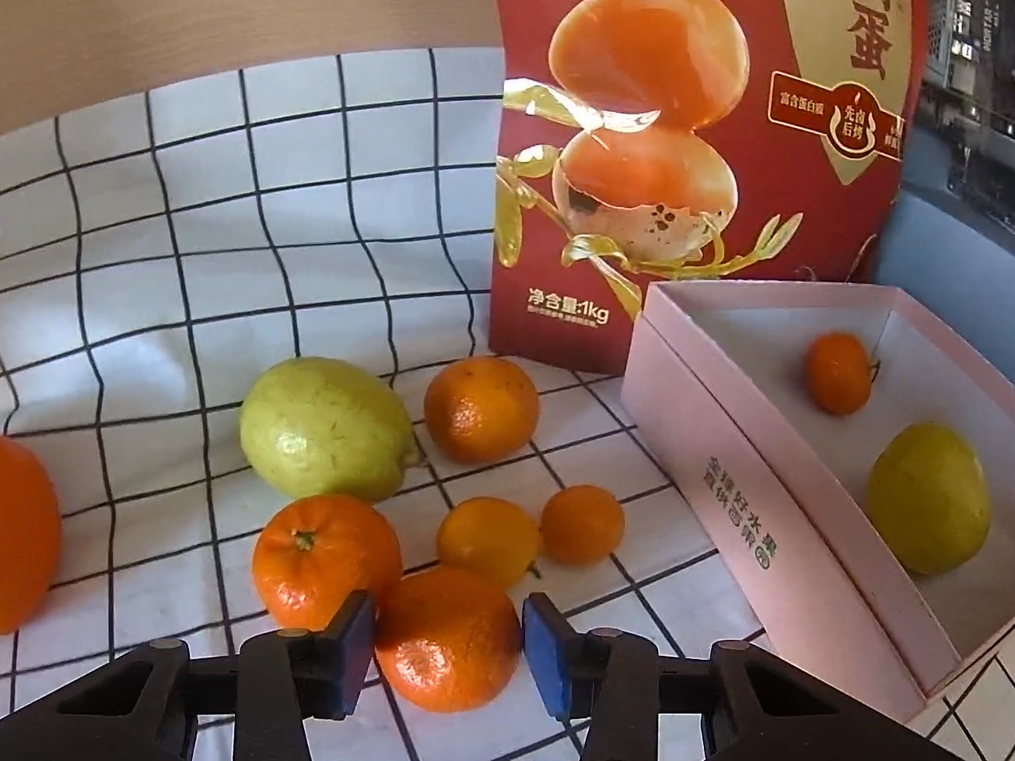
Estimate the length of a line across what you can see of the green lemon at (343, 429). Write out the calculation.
Real size: about 6.7 cm
Opposite edges: (238, 425), (413, 432)
Size in pixels = sqrt((413 - 238)^2 + (432 - 425)^2) = 175 px
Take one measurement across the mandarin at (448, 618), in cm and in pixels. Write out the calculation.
Real size: about 4.3 cm
Opposite edges: (448, 565), (448, 713)
Size in pixels = 713 - 565 = 148 px
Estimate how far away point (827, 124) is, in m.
0.200
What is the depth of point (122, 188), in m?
0.233
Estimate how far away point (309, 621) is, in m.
0.169
